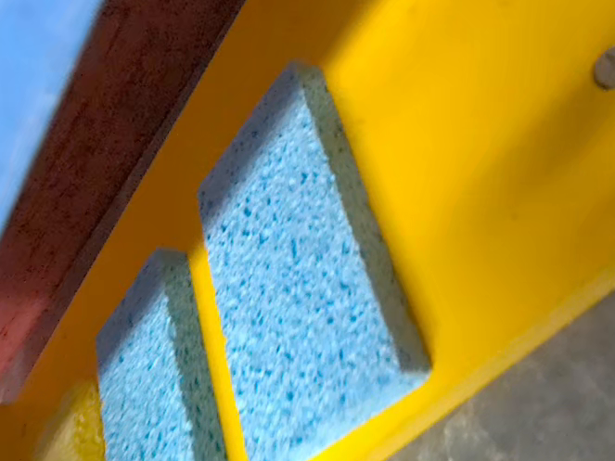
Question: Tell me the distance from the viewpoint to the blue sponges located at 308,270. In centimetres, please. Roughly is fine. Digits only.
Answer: 20

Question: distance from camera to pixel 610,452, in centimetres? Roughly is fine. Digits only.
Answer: 14

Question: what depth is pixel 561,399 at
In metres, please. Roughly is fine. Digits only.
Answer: 0.16

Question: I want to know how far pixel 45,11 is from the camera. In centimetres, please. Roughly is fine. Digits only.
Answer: 6

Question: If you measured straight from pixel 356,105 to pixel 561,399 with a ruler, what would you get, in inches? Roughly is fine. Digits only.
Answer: 4

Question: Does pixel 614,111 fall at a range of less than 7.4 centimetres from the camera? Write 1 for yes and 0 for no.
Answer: 0

